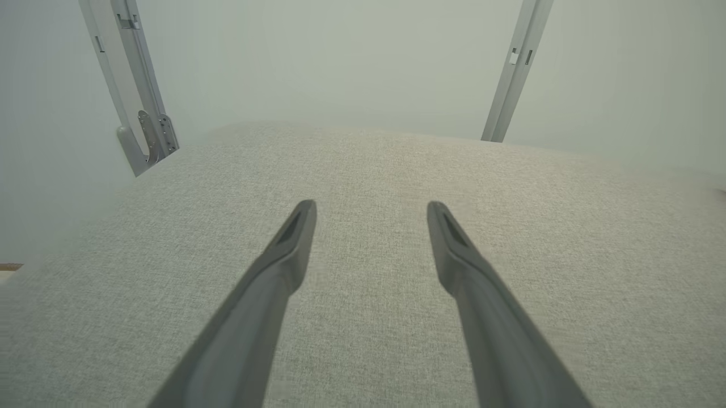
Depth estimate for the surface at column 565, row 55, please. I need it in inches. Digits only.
26.6
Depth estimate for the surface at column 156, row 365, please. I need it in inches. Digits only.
6.7
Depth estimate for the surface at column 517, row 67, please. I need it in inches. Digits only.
27.6
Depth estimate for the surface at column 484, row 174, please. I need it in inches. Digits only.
14.3
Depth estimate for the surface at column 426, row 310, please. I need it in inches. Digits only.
8.2
